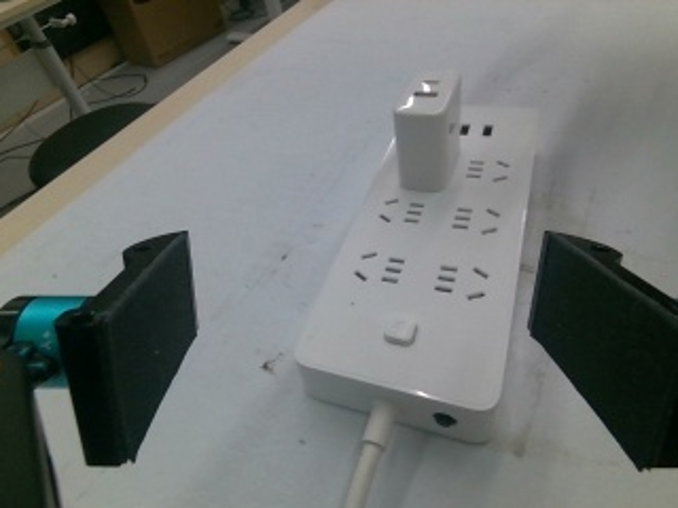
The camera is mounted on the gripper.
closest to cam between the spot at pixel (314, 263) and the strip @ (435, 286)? The strip @ (435, 286)
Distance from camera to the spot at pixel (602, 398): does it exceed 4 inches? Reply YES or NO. NO
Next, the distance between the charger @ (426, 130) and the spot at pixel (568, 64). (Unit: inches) ~9.4 inches
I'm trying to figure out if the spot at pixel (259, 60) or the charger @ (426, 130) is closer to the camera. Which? The charger @ (426, 130)
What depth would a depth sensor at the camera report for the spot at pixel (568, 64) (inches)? ~15.4 inches
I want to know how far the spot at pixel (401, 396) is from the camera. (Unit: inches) ~7.1 inches
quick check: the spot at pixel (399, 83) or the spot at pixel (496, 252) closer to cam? The spot at pixel (496, 252)
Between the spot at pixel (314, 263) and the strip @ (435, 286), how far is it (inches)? ~3.4 inches
